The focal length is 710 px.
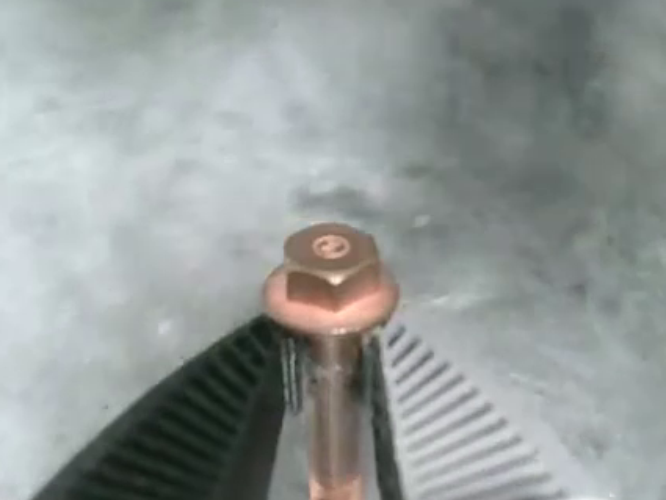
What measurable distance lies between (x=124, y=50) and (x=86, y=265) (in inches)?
2.27

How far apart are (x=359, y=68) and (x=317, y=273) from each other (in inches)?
2.30

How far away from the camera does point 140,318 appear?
0.186 m

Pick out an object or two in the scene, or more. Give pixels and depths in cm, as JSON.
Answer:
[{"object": "copper hex-head bolt", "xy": [331, 276], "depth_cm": 11.1}]

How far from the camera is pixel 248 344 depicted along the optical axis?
115mm

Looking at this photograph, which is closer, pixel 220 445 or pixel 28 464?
pixel 220 445

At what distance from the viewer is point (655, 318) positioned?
0.145 m

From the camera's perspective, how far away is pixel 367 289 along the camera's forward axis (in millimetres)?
115

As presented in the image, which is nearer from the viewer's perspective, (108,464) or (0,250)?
(108,464)

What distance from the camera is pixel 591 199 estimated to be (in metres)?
0.143

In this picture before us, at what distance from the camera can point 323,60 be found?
15.2cm

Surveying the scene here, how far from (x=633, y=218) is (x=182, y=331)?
111mm

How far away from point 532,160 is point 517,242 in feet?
0.058

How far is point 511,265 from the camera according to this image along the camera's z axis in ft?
0.497

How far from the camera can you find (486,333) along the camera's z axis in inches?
6.19

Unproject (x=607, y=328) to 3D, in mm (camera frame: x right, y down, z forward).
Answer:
(57, 16, 148)

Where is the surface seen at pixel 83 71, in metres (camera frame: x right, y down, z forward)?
(-0.062, -0.044, 0.173)

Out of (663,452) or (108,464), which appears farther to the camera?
(663,452)
